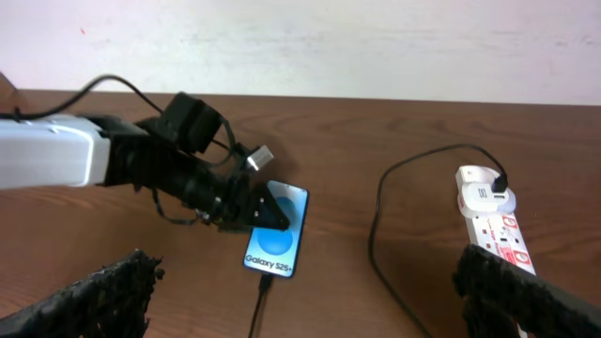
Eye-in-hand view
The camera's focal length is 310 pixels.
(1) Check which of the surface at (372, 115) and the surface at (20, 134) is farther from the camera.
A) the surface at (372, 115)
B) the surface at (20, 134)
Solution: A
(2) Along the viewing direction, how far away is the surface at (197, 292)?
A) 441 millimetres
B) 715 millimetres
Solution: A
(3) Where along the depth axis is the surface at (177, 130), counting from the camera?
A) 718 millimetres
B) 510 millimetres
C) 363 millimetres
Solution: C
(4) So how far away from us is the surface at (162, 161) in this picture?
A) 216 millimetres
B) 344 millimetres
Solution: B
